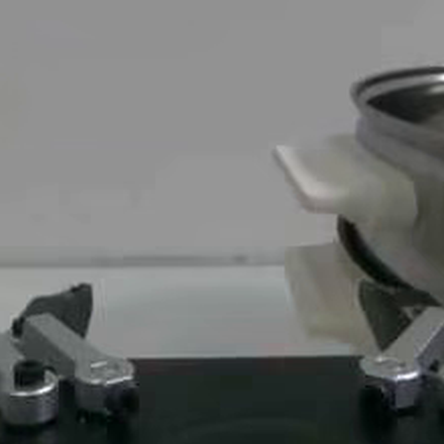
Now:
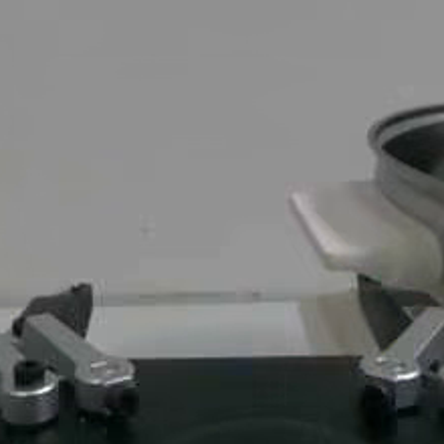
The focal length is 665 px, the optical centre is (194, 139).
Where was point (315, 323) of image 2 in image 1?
[299, 272]
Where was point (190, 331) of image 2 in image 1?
[176, 292]
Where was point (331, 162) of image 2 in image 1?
[317, 129]
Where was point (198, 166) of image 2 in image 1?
[186, 131]
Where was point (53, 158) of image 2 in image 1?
[43, 121]
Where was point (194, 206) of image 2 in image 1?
[182, 171]
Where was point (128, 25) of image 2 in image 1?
out of view
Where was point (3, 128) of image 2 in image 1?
out of view
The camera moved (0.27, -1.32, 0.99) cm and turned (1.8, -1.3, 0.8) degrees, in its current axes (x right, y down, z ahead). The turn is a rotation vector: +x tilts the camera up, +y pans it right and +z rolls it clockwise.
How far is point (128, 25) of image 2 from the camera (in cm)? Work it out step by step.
Match in image 1: out of view, so can't triangulate
Depth ≈ 58.3 cm
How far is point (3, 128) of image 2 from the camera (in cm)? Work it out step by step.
Match in image 1: out of view, so can't triangulate
Depth ≈ 60.4 cm
